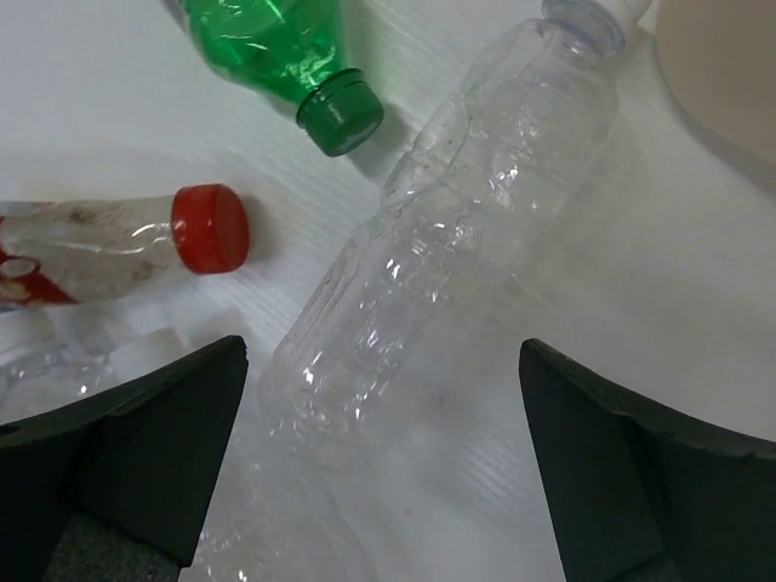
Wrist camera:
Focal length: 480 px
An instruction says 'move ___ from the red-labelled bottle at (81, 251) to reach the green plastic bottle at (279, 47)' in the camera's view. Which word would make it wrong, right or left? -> Left
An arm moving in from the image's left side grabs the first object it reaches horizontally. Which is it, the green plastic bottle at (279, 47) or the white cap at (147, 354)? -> The white cap
